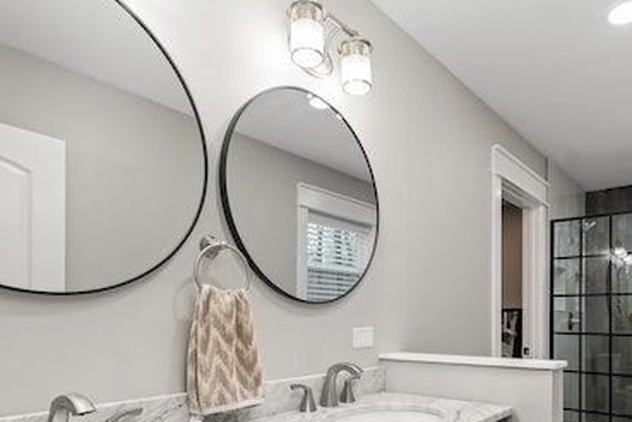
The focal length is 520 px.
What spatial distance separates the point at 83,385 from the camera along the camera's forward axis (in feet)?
3.79

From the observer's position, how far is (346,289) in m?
1.86

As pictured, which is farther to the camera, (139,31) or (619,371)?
(619,371)

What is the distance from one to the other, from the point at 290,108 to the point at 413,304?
3.35 ft

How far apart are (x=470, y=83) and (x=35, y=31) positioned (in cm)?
223

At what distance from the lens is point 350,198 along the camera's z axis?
1.93m

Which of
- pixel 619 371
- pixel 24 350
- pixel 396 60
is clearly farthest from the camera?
pixel 619 371

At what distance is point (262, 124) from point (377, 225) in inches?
25.9

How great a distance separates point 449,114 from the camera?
8.86ft

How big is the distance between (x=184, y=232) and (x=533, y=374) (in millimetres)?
1159

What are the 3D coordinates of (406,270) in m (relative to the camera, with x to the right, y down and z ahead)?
(0.40, 0.26, 2.21)

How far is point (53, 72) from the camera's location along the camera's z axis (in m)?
1.21

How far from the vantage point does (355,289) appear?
1.92 meters

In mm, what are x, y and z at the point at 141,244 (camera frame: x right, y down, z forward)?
(-407, 84, 1288)

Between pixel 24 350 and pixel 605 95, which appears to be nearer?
pixel 24 350

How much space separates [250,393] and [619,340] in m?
3.32

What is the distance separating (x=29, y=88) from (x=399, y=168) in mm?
1445

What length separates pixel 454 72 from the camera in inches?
108

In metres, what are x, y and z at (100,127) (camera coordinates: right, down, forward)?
(-0.48, -0.18, 1.27)

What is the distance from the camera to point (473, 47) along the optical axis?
2.49 m

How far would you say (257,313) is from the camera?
5.12 ft

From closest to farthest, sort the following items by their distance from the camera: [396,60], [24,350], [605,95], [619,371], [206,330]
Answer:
[24,350] < [206,330] < [396,60] < [605,95] < [619,371]

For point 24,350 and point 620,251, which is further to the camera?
point 620,251
